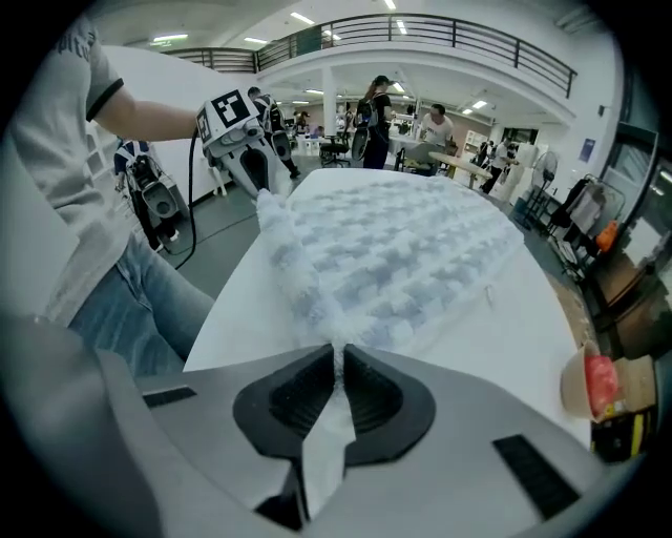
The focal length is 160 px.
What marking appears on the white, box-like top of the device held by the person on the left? It bears a black-and-white square marker pattern.
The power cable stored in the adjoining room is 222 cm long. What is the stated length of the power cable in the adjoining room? The power cable is stated to be 222 cm long.
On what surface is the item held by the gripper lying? A white table.
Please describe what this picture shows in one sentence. A fisheye view shows a gripper holding the edge of a fluffy, pale cloth on a white table, while a person at the left uses another gripper on the same cloth and other people are visible in the large room behind.
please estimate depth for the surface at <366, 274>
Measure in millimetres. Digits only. 170
